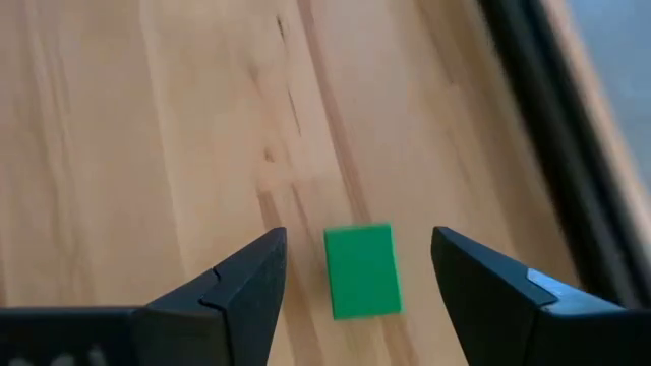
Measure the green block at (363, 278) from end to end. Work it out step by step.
Physical span: about 3.8 cm
Endpoints: (358, 227), (368, 316)
Apparent span = sqrt((368 - 358)^2 + (316 - 227)^2) = 90 px
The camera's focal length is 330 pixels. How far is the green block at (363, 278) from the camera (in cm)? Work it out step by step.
Depth = focal length * physical span / apparent span = 330 * 3.8 / 90 = 13.9 cm
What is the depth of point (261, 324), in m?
0.080
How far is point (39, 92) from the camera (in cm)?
18.3
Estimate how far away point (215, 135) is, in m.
0.177
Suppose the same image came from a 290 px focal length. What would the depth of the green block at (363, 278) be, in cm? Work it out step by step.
Depth = focal length * physical span / apparent span = 290 * 3.8 / 90 = 12.2 cm
